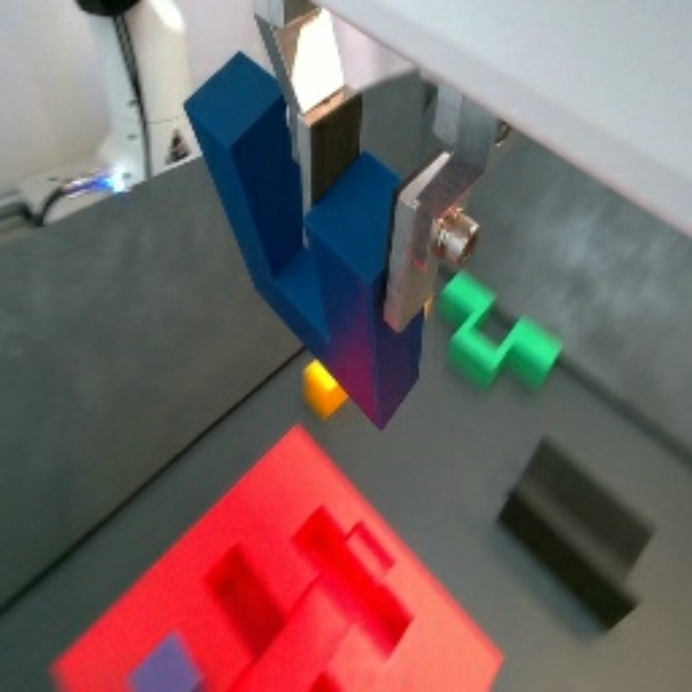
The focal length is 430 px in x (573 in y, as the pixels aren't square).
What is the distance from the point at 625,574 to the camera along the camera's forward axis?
1.368 ft

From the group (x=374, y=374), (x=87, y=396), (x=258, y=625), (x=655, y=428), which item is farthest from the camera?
(x=655, y=428)

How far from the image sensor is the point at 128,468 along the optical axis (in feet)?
1.360

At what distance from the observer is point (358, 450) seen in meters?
0.478

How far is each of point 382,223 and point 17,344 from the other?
36.8 cm

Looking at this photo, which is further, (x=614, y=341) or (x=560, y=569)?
(x=614, y=341)

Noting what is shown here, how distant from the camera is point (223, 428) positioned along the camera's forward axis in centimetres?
47.7

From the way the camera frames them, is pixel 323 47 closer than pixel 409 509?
Yes

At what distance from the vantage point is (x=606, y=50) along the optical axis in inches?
2.17

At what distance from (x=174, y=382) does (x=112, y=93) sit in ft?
1.007

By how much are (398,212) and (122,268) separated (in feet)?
1.249

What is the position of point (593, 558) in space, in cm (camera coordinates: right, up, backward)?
(23.0, -14.1, -37.7)

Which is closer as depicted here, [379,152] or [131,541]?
[131,541]

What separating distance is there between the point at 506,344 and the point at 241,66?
0.466 m

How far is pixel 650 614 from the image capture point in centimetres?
40.4

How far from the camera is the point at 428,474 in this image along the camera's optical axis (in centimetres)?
46.9

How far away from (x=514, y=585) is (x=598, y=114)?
42.4 centimetres

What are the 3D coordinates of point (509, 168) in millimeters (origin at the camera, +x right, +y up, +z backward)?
(261, 205, -639)

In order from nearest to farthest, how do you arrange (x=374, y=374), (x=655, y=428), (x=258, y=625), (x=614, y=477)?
(x=374, y=374) → (x=258, y=625) → (x=614, y=477) → (x=655, y=428)

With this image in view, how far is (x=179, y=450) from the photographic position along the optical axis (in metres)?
0.446

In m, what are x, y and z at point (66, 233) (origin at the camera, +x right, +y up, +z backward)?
(-0.251, 0.080, -0.387)

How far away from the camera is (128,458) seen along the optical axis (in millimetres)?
415

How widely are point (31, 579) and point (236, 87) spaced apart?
0.375m
